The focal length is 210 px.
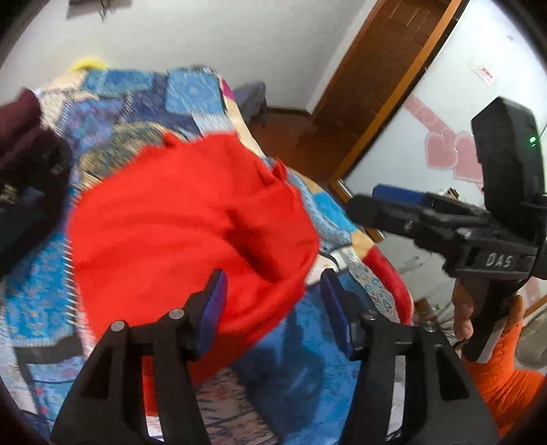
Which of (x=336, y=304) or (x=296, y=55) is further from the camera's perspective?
(x=296, y=55)

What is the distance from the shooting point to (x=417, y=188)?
3.154ft

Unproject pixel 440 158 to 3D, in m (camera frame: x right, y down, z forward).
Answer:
(0.869, -0.324, 0.807)

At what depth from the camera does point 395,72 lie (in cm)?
123.8

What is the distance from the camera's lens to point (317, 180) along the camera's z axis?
1500 millimetres

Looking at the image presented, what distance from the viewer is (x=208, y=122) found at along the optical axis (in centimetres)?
56.8

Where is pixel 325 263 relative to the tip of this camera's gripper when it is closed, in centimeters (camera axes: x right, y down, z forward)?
(7.5, 2.7, 16.5)

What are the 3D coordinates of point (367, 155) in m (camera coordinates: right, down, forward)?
(0.587, -0.406, 1.182)

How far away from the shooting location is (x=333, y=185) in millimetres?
1402

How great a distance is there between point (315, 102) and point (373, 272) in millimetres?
2209

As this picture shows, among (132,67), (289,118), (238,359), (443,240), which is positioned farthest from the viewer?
(289,118)

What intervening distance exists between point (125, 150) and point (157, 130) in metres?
0.095

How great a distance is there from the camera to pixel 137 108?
426mm

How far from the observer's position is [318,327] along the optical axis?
0.208m

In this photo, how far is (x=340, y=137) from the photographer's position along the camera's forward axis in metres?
1.935

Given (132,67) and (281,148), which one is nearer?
(132,67)

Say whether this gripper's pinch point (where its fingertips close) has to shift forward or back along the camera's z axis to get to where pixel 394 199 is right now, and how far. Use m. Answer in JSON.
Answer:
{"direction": "forward", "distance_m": 0.046}

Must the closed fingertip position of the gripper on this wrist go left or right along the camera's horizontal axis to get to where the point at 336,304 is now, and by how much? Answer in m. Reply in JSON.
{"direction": "right", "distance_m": 0.029}

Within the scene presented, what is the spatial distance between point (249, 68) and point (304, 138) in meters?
0.820

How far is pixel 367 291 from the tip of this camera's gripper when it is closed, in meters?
0.238

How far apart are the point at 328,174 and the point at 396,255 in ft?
2.781

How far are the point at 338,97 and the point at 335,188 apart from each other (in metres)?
1.119

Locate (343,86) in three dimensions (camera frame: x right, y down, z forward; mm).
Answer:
(686, -1338, 1700)

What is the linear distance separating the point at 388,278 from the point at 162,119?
65.3cm

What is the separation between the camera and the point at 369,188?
1.231 m

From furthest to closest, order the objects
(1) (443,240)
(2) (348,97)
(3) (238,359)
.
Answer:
(2) (348,97)
(3) (238,359)
(1) (443,240)
